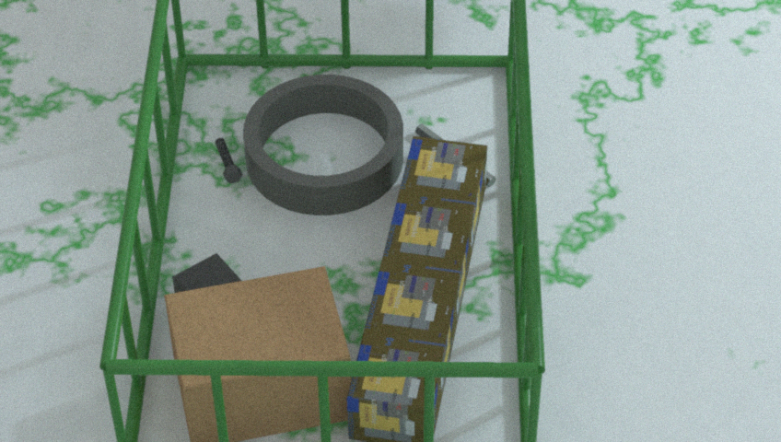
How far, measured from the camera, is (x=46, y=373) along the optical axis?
0.98 m

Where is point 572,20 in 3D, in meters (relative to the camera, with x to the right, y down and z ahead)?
(0.116, -0.128, 1.171)

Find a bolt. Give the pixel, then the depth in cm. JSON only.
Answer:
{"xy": [230, 168], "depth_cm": 107.1}

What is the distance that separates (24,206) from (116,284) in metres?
0.18

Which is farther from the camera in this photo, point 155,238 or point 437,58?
point 437,58

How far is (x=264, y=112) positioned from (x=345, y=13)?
0.08 meters

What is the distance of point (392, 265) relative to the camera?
3.225 feet

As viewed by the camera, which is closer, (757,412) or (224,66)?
(757,412)

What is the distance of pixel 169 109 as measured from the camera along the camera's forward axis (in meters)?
1.10

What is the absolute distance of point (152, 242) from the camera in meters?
1.03

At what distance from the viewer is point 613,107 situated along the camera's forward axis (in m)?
1.12

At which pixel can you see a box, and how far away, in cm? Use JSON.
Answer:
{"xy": [419, 286], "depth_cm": 97.3}

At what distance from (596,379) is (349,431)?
136mm

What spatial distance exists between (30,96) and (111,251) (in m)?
0.14

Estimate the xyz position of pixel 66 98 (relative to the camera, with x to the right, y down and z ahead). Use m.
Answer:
(-0.199, -0.075, 1.126)

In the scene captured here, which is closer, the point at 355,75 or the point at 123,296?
the point at 123,296

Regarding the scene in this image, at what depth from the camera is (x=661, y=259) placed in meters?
1.03

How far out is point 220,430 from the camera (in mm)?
905

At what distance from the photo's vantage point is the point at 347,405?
36.56 inches
